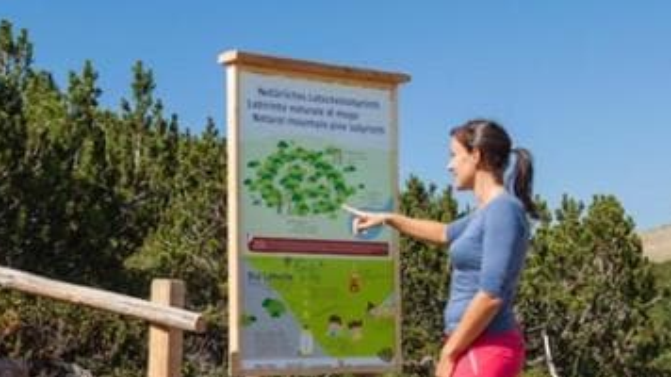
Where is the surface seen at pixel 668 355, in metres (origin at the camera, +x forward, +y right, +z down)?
(15.79, 4.33, 2.21)

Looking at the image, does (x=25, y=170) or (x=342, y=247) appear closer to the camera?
(x=342, y=247)

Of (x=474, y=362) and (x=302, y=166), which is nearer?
(x=474, y=362)

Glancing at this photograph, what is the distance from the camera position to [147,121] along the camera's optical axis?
66.6 feet

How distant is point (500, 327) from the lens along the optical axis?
171 inches

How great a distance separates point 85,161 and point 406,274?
5788 millimetres

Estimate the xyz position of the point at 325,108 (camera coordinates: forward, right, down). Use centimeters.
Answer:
(557, -5, -38)

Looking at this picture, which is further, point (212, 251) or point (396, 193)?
point (212, 251)

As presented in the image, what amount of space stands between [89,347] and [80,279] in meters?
0.82

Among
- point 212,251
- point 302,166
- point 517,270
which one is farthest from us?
point 212,251

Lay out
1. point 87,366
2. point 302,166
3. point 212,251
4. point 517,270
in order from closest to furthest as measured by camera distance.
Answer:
1. point 517,270
2. point 302,166
3. point 87,366
4. point 212,251

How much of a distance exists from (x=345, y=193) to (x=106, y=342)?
3.03 m

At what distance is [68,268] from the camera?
8447 millimetres

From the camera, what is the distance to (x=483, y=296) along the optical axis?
421 centimetres

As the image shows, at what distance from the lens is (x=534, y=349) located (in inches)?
587

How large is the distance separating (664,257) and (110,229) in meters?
61.4

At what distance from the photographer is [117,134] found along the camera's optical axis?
15.9 metres

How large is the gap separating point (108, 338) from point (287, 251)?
303cm

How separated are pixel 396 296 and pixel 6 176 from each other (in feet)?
11.7

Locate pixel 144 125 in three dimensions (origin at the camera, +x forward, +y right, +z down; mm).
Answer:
(19955, -3349, -1118)

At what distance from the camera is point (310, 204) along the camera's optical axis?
540 centimetres

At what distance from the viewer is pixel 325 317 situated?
5413mm

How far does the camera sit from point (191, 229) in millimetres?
13187
